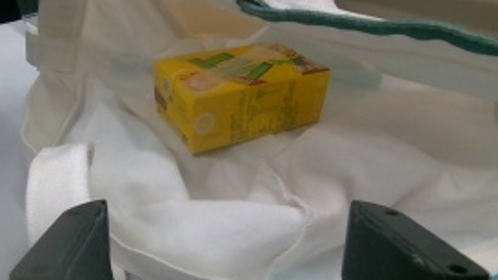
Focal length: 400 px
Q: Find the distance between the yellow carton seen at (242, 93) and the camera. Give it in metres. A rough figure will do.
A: 0.24 metres or so.
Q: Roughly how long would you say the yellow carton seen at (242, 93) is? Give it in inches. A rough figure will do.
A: About 5 inches, I think.
